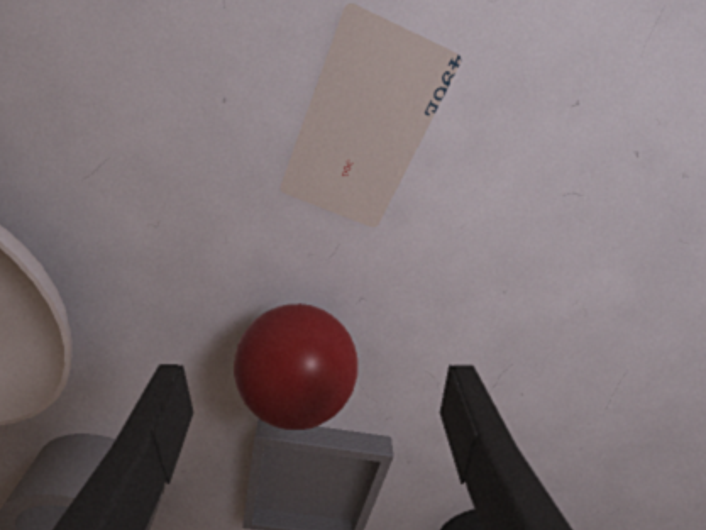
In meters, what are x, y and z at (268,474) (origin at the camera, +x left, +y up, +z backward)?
(0.066, -0.163, -0.322)

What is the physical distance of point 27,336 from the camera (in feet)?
0.81

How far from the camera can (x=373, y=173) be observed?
0.699 feet

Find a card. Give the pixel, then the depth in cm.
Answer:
(368, 115), 20.0 cm

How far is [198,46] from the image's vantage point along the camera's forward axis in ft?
0.60

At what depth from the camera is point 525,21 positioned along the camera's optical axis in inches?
7.33

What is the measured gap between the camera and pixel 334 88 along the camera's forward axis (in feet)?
0.64

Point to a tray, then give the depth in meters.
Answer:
(315,481), 0.327 meters

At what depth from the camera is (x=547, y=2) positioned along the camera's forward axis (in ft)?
0.60

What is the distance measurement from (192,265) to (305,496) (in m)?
0.22

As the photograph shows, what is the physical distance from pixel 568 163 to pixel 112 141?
0.714 ft

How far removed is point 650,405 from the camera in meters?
0.30

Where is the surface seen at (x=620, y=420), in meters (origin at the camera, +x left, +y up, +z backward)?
(-0.182, -0.107, -0.304)

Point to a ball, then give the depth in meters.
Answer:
[295,366], 0.196 meters

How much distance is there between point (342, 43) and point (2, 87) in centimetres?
15.5

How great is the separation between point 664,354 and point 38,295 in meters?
0.38

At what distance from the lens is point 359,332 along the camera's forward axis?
0.26m
